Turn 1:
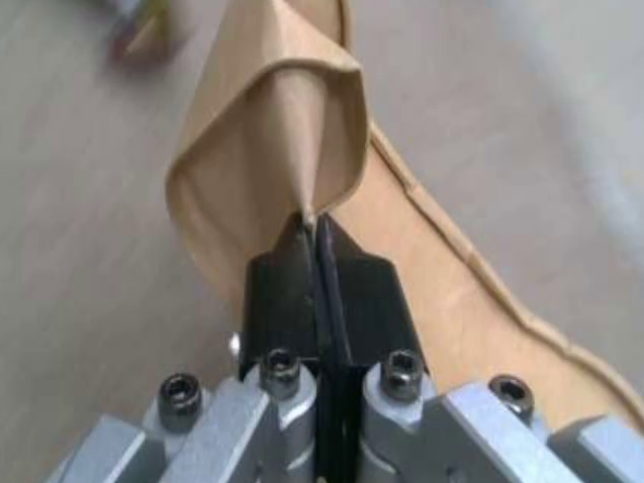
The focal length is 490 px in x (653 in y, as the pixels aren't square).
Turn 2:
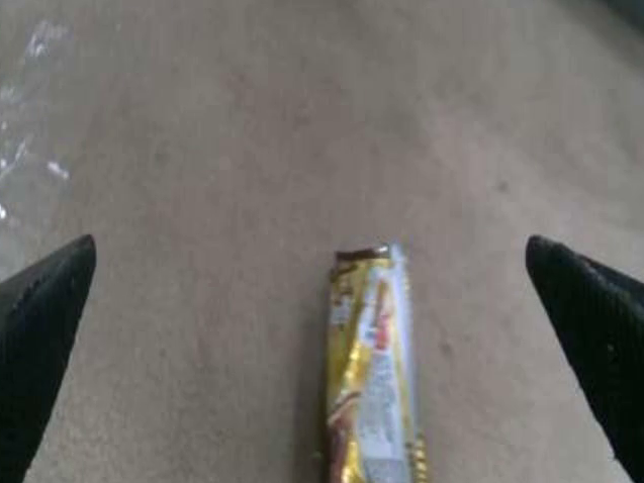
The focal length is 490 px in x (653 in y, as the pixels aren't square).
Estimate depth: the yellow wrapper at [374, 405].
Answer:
23.2 cm
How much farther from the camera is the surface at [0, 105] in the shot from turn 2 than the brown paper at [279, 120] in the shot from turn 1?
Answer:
9.3 cm
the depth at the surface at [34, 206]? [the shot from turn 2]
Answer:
21.5 cm
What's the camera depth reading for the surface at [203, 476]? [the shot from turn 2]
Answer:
20.4 cm
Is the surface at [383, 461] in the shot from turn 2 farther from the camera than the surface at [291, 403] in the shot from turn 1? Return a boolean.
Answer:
true
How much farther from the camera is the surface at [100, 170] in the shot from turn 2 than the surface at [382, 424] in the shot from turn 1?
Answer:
14.5 cm
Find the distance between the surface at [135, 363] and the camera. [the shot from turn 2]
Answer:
21.0 cm
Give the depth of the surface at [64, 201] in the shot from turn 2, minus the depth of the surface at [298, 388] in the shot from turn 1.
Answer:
12.9 cm
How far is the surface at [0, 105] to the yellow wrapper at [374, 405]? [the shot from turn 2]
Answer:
21.1 cm
